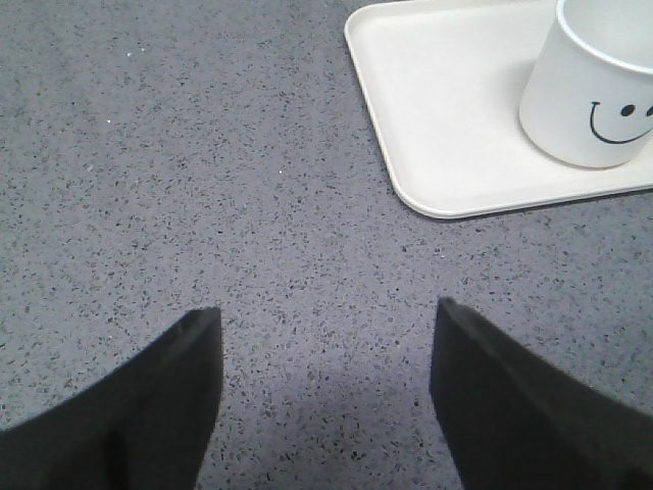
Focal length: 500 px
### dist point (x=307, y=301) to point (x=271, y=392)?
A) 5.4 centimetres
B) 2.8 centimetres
A

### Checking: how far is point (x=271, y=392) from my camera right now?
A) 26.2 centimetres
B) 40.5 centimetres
A

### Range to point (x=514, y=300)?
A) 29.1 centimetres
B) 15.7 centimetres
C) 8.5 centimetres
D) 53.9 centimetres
A

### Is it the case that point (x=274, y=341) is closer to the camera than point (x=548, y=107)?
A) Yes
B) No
A

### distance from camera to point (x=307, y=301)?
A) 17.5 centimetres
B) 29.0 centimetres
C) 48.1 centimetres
B

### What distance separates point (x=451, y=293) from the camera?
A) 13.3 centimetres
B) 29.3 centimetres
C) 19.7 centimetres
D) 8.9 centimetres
B

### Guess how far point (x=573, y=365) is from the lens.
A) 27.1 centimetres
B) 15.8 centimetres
A

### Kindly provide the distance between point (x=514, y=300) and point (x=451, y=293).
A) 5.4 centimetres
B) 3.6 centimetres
B

